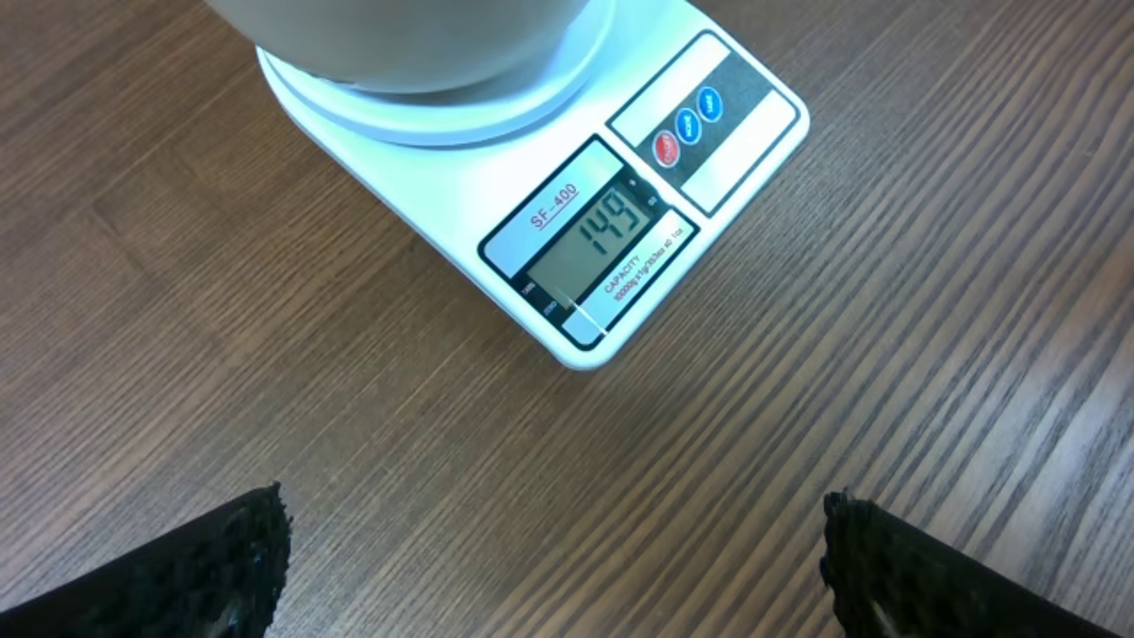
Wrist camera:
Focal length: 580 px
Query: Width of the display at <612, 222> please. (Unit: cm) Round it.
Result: 2 cm
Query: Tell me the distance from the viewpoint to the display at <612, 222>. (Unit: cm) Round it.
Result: 22 cm
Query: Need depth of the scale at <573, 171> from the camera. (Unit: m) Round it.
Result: 0.22 m
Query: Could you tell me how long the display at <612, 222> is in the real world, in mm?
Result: 49 mm
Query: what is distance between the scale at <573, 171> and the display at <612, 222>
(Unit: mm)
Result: 25 mm
